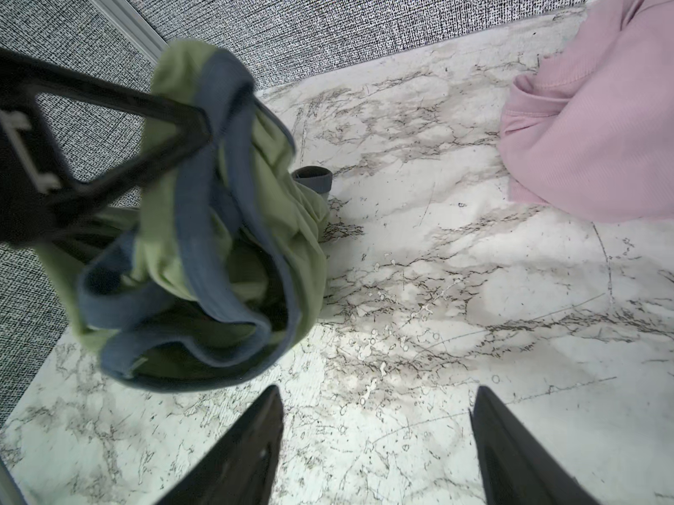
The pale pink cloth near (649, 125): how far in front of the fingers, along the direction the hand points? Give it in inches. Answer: 5.1 inches
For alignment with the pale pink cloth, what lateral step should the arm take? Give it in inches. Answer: 6.9 inches to the right
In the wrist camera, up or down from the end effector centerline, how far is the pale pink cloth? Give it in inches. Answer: 2.7 inches up
